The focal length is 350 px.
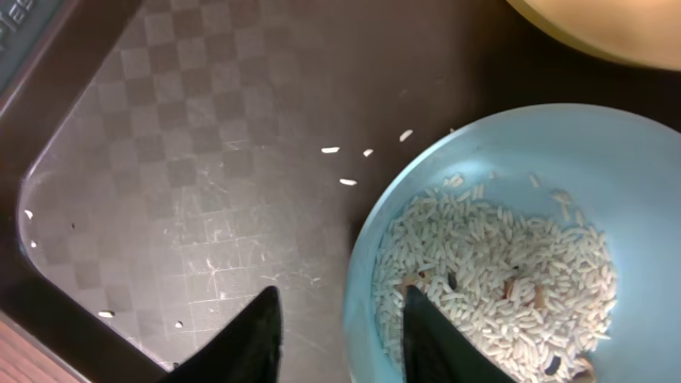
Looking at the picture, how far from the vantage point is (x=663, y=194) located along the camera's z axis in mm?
104

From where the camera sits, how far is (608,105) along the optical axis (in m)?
0.139

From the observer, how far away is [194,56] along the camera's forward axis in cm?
14.4

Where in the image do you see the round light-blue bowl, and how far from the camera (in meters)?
[563,144], 0.108 meters

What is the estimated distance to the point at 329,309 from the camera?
0.482ft

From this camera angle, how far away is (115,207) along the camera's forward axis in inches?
5.86

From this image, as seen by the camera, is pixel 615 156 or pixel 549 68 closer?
pixel 615 156

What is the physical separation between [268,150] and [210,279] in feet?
0.200

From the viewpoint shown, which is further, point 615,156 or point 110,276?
point 110,276

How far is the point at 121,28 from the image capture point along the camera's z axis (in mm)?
144

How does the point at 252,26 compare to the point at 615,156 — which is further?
the point at 252,26

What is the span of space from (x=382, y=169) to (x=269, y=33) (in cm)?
7.3

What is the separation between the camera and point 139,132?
5.77 inches

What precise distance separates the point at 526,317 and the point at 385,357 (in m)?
0.056

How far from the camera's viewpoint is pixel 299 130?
0.472 ft

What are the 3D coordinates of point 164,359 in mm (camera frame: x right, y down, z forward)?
(-76, 75, 151)

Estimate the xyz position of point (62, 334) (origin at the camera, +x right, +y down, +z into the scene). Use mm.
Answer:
(-115, 61, 143)

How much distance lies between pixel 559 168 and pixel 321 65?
0.098 metres
